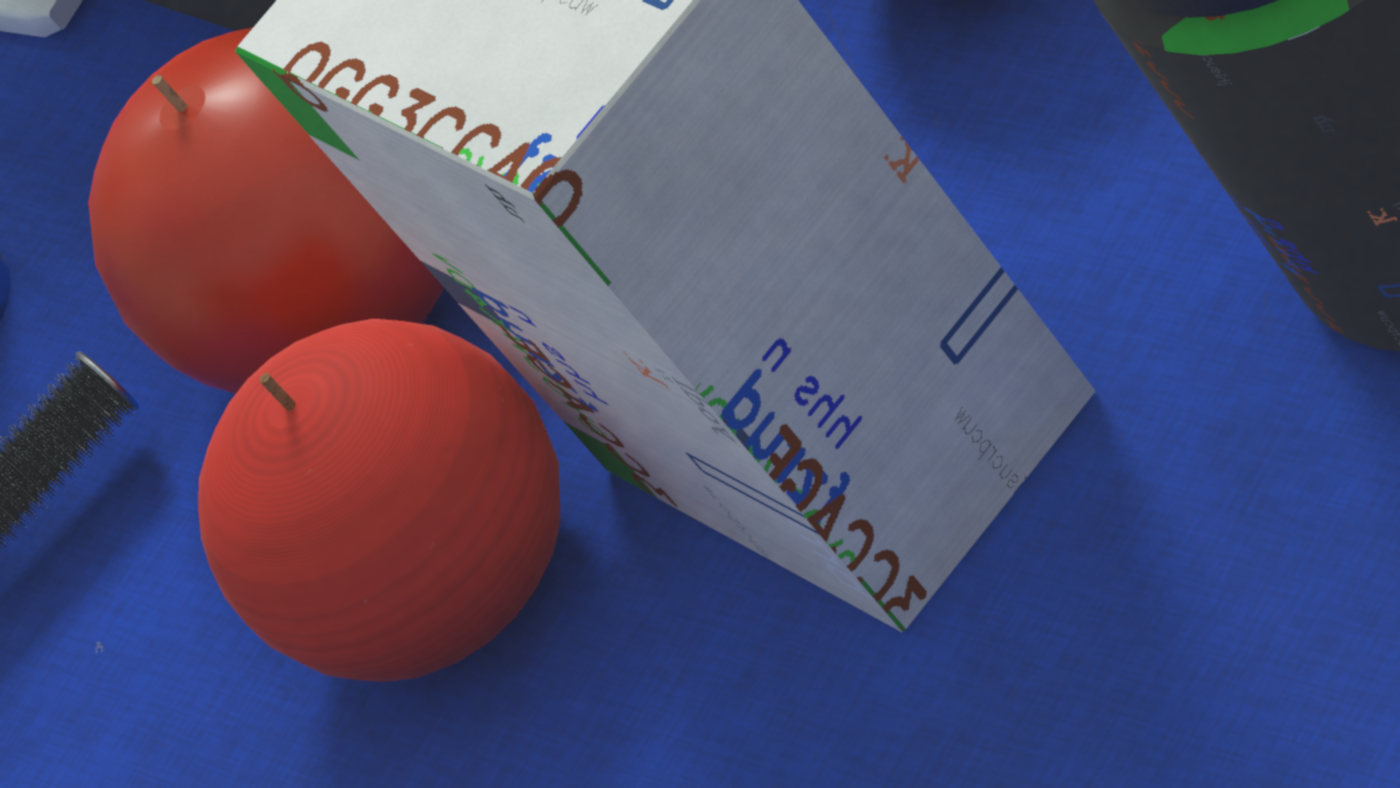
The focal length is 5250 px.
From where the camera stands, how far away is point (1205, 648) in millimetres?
1021

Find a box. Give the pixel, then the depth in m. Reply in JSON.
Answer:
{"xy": [699, 263], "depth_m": 0.993}

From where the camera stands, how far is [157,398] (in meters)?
1.222

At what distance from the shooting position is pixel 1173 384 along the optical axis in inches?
41.95

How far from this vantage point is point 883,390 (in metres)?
1.035

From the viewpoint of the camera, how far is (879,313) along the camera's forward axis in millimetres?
1028

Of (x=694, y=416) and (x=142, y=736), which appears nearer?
(x=694, y=416)

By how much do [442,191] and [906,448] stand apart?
0.109 metres

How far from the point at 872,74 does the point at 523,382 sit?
0.339ft

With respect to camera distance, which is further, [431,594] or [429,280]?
[429,280]

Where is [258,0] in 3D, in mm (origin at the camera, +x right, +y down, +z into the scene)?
(-106, -94, 1256)

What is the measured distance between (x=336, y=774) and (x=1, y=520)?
0.404 feet

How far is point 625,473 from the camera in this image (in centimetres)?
112.1

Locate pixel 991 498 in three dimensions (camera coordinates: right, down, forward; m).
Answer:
(0.059, 0.021, 1.065)

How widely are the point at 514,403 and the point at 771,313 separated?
10.2 cm

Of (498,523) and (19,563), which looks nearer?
(498,523)

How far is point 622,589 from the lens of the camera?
111.0cm

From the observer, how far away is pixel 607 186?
3.189 ft
